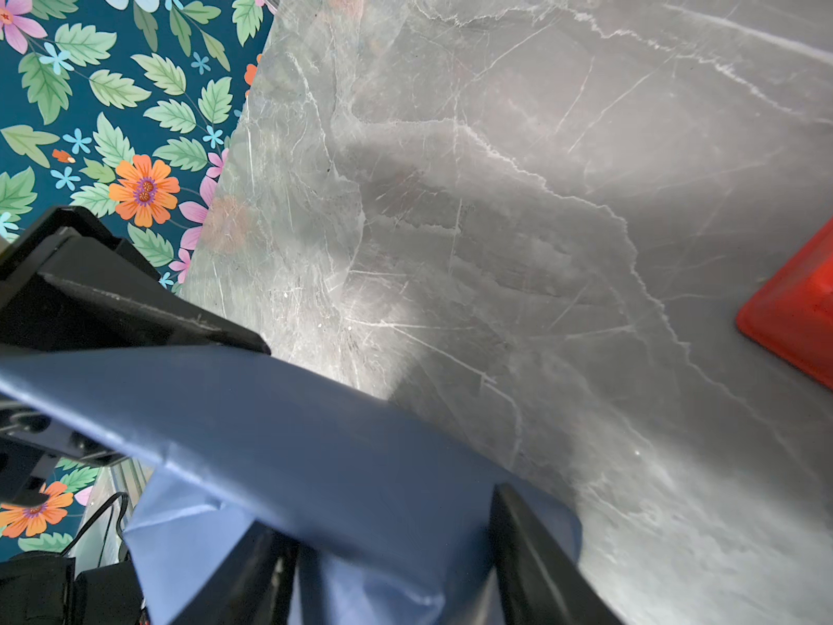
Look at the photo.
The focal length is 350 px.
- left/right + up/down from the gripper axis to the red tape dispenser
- 11.6 cm right and 4.1 cm up.
